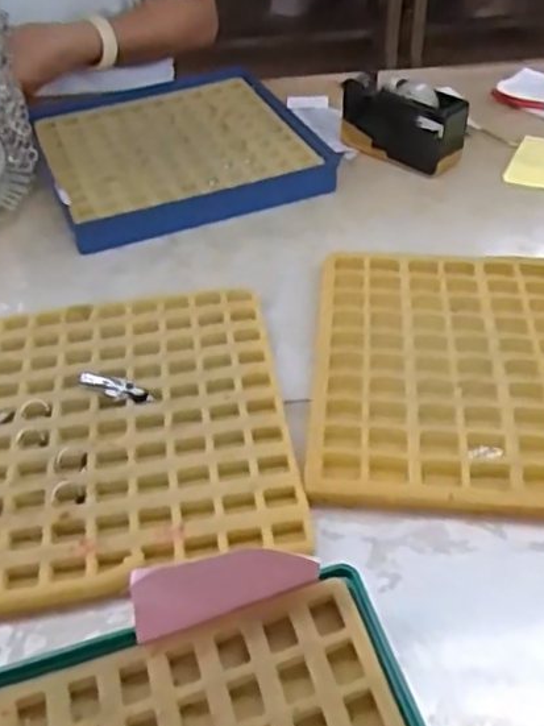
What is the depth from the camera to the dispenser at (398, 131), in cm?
83.0
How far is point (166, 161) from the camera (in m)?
0.842
